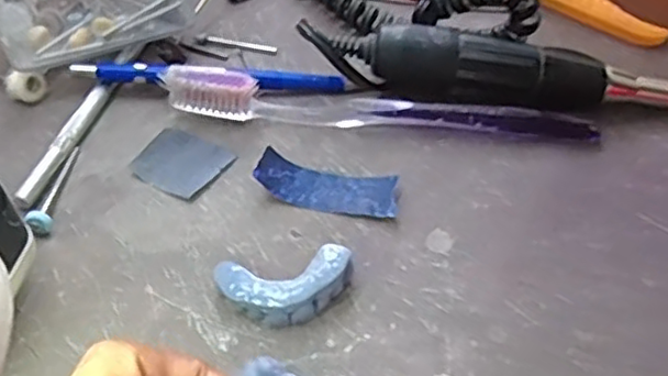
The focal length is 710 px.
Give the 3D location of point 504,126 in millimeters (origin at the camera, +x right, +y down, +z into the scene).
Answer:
(75, -27, 310)

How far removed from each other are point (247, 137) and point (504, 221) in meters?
0.115

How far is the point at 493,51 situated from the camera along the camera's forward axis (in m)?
0.315

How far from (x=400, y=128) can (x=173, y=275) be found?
0.119 meters

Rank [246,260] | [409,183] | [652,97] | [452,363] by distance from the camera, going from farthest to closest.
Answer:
1. [652,97]
2. [409,183]
3. [246,260]
4. [452,363]

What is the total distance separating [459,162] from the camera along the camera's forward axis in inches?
12.05

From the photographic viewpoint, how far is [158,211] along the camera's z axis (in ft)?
0.918

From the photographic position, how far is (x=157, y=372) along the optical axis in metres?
0.174

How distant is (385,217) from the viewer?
0.916 feet

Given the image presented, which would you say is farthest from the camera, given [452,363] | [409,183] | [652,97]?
[652,97]

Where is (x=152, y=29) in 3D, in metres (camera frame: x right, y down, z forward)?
(-0.084, -0.073, 0.326)

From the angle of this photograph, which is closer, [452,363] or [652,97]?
[452,363]

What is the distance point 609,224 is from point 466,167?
0.062 meters

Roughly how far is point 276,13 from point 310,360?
0.657 feet

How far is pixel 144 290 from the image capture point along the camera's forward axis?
0.256 meters

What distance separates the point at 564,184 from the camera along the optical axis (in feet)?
0.977

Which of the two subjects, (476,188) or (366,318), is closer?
(366,318)

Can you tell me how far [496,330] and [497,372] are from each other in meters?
0.016

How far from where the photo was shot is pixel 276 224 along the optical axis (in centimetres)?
27.8

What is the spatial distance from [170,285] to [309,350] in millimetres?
57

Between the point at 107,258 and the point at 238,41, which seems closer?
the point at 107,258

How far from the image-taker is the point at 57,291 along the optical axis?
0.255 meters

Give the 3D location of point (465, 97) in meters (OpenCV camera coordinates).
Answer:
(0.060, -0.041, 0.321)
